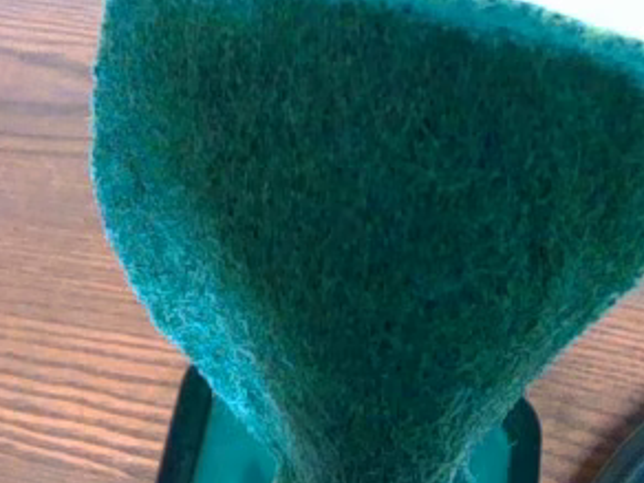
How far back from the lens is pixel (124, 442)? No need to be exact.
Around 404 millimetres.
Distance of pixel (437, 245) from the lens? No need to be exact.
Around 67 millimetres.
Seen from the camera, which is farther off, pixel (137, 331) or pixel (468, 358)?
Pixel (137, 331).
